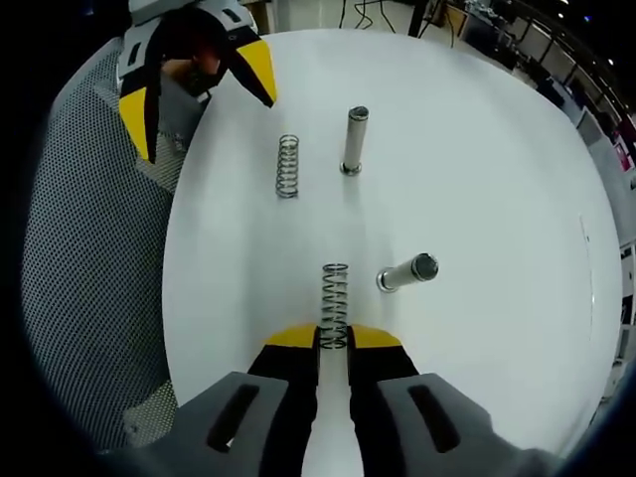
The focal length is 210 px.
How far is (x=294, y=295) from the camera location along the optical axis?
0.131m

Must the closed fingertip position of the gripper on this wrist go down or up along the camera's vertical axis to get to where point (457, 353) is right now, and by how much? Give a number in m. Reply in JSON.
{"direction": "down", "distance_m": 0.023}

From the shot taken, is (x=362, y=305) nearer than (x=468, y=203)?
Yes

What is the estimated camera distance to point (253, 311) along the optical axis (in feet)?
0.418

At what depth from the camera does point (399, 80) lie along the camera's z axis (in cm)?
20.7

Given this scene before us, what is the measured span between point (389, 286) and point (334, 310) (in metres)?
0.037

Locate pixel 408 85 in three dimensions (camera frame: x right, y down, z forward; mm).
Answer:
(108, -194, 203)

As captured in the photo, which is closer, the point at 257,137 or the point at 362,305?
the point at 362,305

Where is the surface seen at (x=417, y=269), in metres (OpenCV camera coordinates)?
(0.036, 0.013, 0.076)

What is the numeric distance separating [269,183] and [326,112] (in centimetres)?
9.5

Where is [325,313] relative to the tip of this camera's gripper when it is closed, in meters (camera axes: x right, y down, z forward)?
(-0.004, -0.014, 0.000)

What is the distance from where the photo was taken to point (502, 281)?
129mm

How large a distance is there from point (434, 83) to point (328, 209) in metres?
0.259

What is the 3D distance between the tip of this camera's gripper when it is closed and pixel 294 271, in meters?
0.047

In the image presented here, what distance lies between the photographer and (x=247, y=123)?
0.181 m

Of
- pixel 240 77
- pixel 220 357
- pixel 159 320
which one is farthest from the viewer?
pixel 159 320

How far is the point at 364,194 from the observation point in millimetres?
152

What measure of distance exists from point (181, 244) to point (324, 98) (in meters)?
0.198

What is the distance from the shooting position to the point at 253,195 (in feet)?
0.506

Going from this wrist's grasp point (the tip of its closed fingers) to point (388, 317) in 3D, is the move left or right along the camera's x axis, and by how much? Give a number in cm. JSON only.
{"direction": "right", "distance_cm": 3.7}

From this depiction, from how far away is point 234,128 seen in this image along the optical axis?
0.589ft

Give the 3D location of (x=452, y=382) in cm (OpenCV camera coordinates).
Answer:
(9.4, 10.7, 10.6)

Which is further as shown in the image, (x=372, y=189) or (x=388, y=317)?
(x=372, y=189)

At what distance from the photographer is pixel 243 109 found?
0.620ft

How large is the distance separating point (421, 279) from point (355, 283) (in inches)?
2.41

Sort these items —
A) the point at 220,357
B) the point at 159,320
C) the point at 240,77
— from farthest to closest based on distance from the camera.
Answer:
the point at 159,320 > the point at 220,357 > the point at 240,77

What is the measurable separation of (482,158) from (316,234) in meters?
0.195
